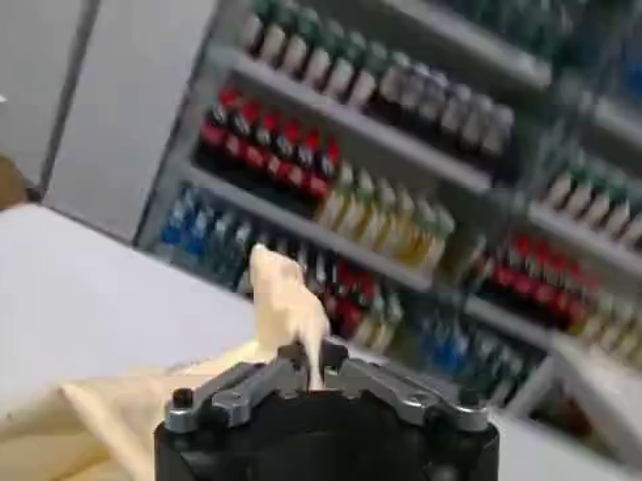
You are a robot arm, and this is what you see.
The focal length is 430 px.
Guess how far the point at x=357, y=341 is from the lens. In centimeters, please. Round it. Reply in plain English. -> Measured from the camera, the point at x=357, y=341 is 150 cm away.
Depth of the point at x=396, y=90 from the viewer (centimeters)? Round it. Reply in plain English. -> The estimated depth of the point at x=396, y=90 from the camera is 131 cm.
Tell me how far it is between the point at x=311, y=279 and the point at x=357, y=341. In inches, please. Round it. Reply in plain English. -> Straight-line distance, the point at x=311, y=279 to the point at x=357, y=341: 11 in.
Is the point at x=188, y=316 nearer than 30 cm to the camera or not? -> No
